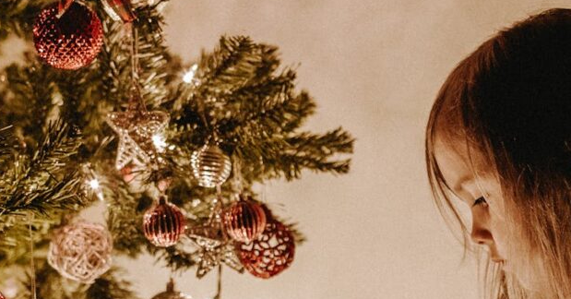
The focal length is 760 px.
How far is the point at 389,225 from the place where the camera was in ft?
4.14

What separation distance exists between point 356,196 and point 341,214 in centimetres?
4

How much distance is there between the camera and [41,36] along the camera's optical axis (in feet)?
2.55

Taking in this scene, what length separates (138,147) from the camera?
88 centimetres

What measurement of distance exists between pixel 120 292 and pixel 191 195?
16 cm

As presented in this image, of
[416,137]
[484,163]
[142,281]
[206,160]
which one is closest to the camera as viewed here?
[484,163]

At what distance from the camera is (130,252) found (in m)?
1.04

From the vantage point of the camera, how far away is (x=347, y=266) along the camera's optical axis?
1303 millimetres

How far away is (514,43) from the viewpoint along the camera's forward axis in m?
0.72

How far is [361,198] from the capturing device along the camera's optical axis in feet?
4.19

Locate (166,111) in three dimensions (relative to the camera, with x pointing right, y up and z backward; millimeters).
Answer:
(-145, 47, -936)

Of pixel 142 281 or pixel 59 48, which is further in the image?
pixel 142 281

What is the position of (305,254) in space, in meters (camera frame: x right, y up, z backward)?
(0.04, -0.18, -1.33)

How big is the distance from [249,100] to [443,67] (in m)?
0.41

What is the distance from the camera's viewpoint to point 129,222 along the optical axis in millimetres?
1012

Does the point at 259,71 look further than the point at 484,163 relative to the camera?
Yes

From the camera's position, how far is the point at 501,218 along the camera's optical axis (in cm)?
74

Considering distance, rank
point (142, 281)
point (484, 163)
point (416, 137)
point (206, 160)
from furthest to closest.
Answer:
point (142, 281)
point (416, 137)
point (206, 160)
point (484, 163)

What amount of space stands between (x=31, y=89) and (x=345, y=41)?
1.78 ft

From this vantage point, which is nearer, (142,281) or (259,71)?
(259,71)

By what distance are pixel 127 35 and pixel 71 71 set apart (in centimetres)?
9

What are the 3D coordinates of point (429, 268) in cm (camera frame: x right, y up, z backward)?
(24, -19, -124)

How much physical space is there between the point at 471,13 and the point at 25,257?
75cm
